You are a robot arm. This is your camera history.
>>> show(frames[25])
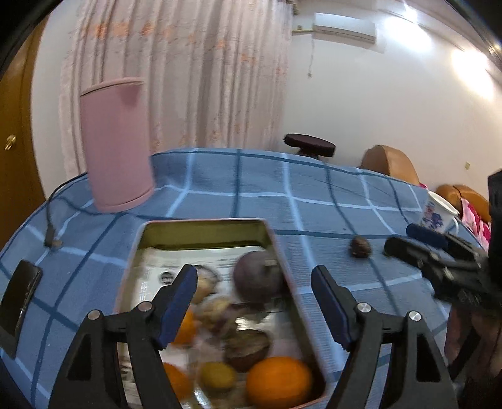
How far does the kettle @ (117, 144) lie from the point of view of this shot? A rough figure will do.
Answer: 0.24 meters
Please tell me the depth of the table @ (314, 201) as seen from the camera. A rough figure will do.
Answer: 0.37 meters
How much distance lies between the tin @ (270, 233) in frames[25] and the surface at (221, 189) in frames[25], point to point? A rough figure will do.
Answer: 0.20 meters
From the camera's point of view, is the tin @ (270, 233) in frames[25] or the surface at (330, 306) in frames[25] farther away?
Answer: The tin @ (270, 233) in frames[25]
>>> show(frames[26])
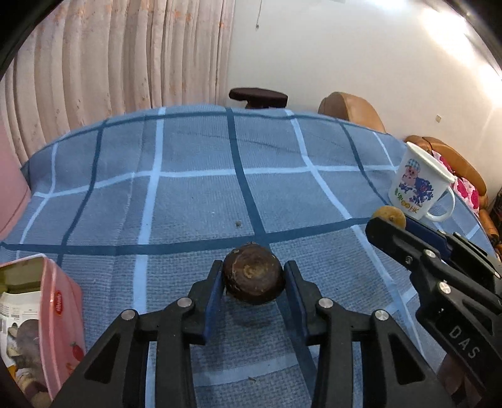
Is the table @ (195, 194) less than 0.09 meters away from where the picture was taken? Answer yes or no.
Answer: No
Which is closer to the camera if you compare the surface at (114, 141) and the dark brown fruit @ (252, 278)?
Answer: The dark brown fruit @ (252, 278)
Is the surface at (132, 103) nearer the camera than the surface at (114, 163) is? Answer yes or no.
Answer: No
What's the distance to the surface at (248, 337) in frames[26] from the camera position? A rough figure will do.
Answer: 0.11 meters
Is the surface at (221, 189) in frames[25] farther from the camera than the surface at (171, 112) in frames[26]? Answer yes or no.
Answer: Yes
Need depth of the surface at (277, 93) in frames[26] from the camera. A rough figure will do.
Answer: 1.77 meters
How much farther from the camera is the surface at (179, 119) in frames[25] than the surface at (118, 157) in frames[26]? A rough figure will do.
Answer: 0.83 meters
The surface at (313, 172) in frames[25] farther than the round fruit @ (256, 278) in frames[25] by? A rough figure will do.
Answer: 0.26 meters
